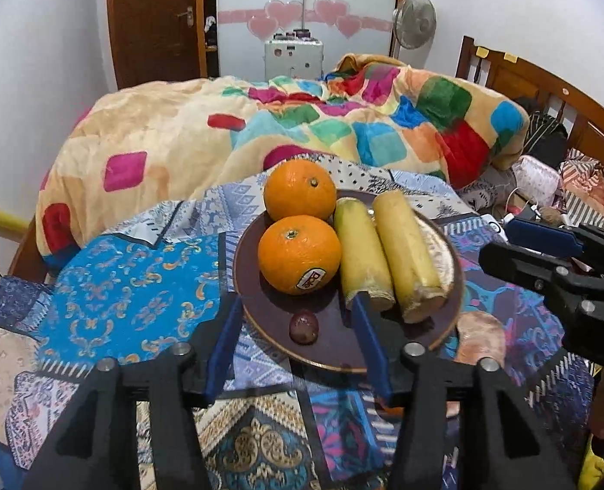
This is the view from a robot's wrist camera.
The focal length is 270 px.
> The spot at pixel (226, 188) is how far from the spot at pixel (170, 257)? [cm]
17.2 centimetres
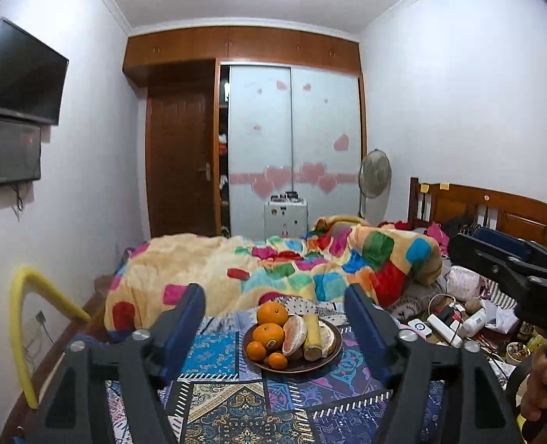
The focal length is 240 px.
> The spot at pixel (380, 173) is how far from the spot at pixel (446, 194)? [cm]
66.9 centimetres
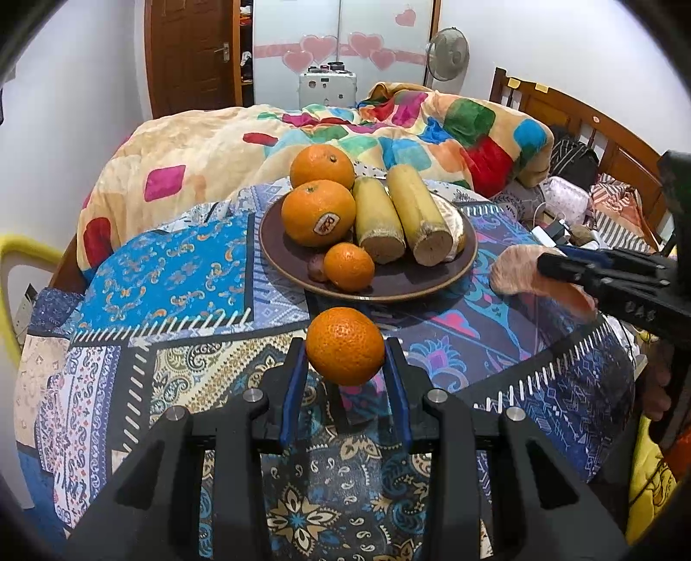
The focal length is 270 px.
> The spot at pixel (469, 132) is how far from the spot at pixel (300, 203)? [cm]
63.2 centimetres
